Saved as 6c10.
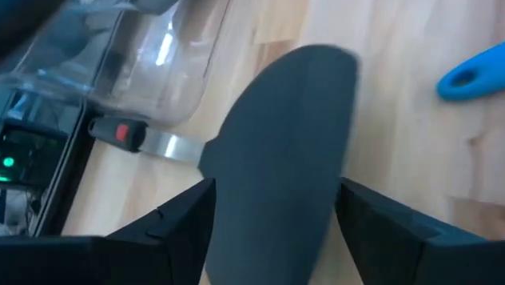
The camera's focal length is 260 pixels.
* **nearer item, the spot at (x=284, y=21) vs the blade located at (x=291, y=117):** The blade located at (x=291, y=117)
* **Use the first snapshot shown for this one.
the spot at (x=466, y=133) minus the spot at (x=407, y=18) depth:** -0.028 metres
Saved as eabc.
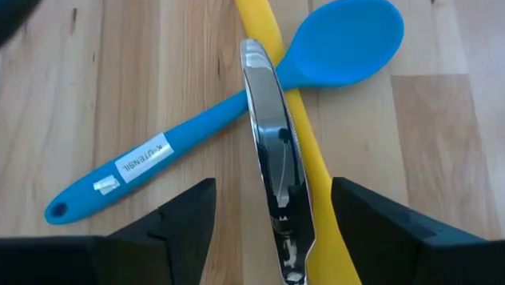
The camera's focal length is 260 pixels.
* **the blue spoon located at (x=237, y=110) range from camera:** 0.125 metres
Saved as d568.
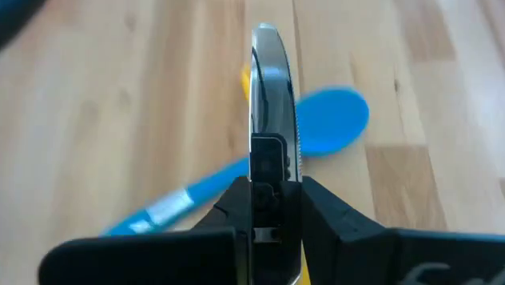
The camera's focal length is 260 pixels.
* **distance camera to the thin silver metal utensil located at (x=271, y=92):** 0.098 metres
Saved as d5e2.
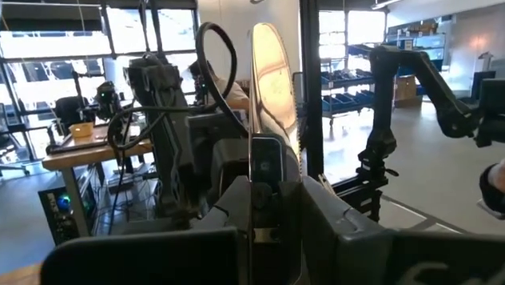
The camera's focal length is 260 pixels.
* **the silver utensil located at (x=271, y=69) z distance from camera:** 0.127 metres
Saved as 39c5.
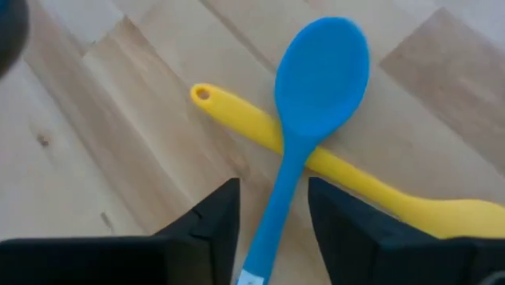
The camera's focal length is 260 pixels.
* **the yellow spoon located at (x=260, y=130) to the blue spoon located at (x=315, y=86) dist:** 0.036 metres
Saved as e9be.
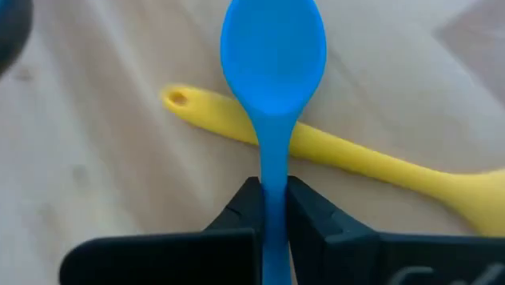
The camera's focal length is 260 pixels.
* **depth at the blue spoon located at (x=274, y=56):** 0.097 metres
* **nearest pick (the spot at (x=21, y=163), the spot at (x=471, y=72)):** The spot at (x=471, y=72)
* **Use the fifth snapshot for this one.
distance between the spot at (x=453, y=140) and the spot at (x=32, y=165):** 0.258 metres
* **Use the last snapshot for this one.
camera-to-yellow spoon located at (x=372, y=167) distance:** 0.105 metres
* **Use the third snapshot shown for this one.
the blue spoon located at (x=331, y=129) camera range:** 0.170 metres
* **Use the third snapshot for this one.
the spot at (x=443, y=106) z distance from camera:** 0.198 metres
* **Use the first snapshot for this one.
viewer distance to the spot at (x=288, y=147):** 0.119 metres
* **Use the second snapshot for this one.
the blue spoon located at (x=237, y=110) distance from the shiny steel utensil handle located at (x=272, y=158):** 0.029 metres
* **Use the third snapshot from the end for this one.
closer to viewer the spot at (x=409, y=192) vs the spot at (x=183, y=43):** The spot at (x=409, y=192)
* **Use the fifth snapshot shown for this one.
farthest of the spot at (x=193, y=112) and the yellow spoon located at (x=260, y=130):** The spot at (x=193, y=112)
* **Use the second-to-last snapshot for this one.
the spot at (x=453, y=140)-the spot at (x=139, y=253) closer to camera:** The spot at (x=139, y=253)
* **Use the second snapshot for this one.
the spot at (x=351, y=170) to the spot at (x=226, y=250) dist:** 0.076 metres
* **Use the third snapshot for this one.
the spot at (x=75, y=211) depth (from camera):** 0.171 metres
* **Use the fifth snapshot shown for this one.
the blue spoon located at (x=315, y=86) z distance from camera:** 0.126 metres
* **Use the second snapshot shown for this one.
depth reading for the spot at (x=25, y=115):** 0.136 metres
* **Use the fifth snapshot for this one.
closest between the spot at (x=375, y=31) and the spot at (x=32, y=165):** The spot at (x=375, y=31)
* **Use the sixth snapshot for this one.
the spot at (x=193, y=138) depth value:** 0.125 metres
